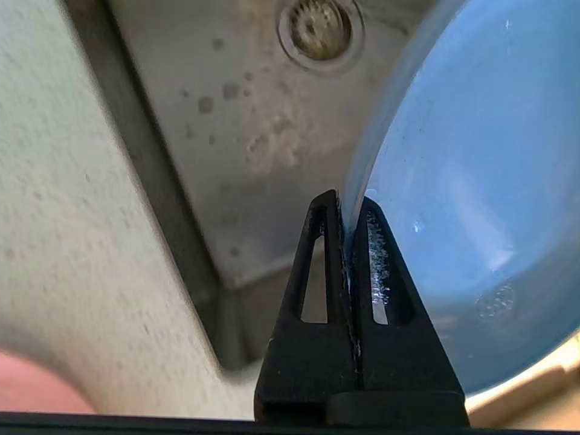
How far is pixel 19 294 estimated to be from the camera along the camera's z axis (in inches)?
9.82

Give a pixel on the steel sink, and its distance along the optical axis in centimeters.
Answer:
(251, 132), 49.6 centimeters

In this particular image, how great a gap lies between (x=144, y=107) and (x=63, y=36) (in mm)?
214

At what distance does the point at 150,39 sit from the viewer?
465 millimetres

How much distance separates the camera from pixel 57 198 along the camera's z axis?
251 millimetres

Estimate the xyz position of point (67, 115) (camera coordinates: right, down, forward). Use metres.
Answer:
(-0.140, -0.065, 0.251)

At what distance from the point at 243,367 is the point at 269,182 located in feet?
0.85

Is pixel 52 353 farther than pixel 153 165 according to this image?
No

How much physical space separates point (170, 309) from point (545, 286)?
0.24m

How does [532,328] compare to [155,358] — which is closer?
[532,328]

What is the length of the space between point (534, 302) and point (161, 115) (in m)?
0.42

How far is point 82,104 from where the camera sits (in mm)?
252

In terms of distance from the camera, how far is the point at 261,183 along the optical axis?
50.0 centimetres

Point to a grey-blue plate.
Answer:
(518,180)

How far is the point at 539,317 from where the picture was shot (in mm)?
204

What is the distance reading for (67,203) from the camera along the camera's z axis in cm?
25.3

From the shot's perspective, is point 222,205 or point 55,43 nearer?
point 55,43

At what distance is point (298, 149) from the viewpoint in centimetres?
51.2

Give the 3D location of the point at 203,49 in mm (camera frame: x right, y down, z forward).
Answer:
(-105, -205, 480)
